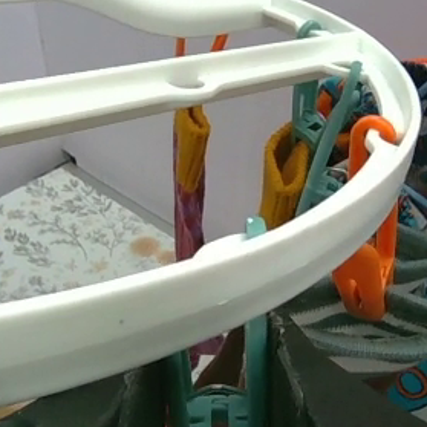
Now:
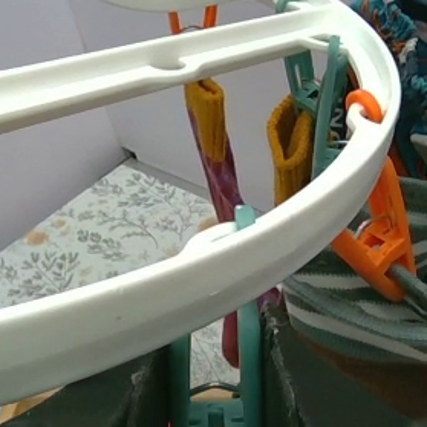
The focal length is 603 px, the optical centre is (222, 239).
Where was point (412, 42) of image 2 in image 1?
hidden
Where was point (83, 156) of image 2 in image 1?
[22, 153]
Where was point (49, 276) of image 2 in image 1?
out of view
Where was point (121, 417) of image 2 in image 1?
on the gripper
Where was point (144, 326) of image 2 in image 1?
moved
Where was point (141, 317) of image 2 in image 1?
moved
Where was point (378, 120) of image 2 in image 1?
moved
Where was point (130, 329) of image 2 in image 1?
moved
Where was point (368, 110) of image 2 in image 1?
moved
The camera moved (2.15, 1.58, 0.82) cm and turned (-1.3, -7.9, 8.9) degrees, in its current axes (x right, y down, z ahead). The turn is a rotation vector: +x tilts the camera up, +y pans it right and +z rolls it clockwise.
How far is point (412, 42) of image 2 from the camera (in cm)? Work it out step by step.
Match in image 1: hidden, so can't triangulate
Depth ≈ 26.4 cm
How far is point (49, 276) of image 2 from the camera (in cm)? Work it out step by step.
Match in image 1: out of view, so can't triangulate
Depth ≈ 79.3 cm
